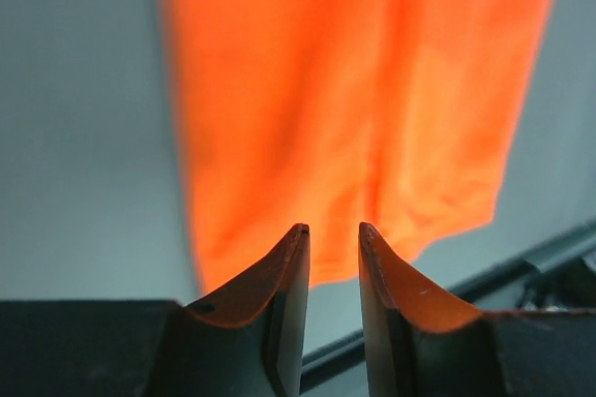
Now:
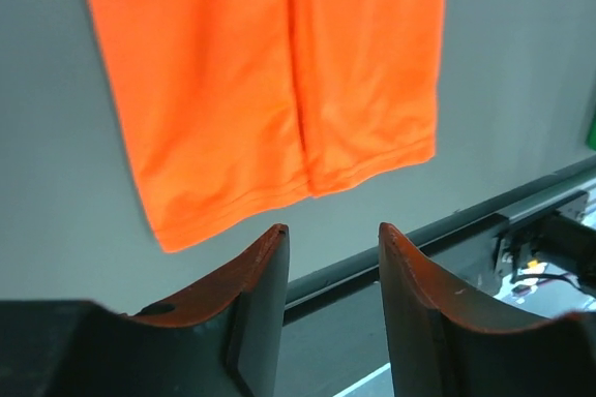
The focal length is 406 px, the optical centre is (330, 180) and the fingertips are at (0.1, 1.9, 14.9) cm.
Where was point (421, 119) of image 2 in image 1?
[485, 183]
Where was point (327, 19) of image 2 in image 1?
[420, 83]
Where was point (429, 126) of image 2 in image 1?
[492, 190]
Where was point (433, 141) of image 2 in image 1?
[493, 205]
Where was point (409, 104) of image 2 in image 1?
[476, 168]
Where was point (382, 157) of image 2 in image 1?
[442, 222]
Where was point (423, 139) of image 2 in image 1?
[484, 202]
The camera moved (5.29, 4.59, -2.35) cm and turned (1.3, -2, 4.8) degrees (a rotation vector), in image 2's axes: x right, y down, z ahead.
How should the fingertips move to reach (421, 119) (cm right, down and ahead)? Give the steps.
Match in image 1: (485, 183)
Lens distortion: small
With the camera's turn undone = (485, 183) rotated by (-1.3, 2, -4.8) degrees = (502, 179)
Parallax in x = 502 − 421 = 81 px
Pixels from centre = 502 − 330 = 172 px
Depth = (focal length × move right − pixels from centre × move ahead) ÷ parallax = (406 × 5.29 − 172 × (-2.35)) ÷ 81 = (2147.74 − (-404.2)) ÷ 81 = 2551.94 ÷ 81 = 31.5 cm
Right of the camera = (x − centre x) × depth ÷ focal length = (421 − 330) × 31.5 ÷ 406 = 7.1 cm
Down from the camera = (y − centre y) × depth ÷ focal length = (119 − 180) × 31.5 ÷ 406 = -4.7 cm
From the fingertips = (right, down, depth) − fingertips = (7.1, -4.7, 31.5) − (0.1, 1.9, 14.9) = (7.0, -6.6, 16.6) cm
Between the fingers? no
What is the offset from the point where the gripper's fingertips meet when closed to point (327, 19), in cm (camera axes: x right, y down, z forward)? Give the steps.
Match in image 1: (420, 83)
Lens distortion: small
With the camera's turn undone = (420, 83) rotated by (-1.3, 2, -4.8) degrees = (426, 84)
Parallax in x = 426 − 327 = 99 px
Pixels from centre = 426 − 330 = 96 px
Depth = (focal length × move right − pixels from centre × move ahead) ÷ parallax = (406 × 5.29 − 96 × (-2.35)) ÷ 99 = (2147.74 − (-225.6)) ÷ 99 = 2373.34 ÷ 99 = 24.0 cm
Right of the camera = (x − centre x) × depth ÷ focal length = (327 − 330) × 24.0 ÷ 406 = -0.2 cm
Down from the camera = (y − centre y) × depth ÷ focal length = (19 − 180) × 24.0 ÷ 406 = -9.5 cm
From the fingertips = (right, down, depth) − fingertips = (-0.2, -9.5, 24.0) − (0.1, 1.9, 14.9) = (-0.3, -11.4, 9.1) cm
Between the fingers? no
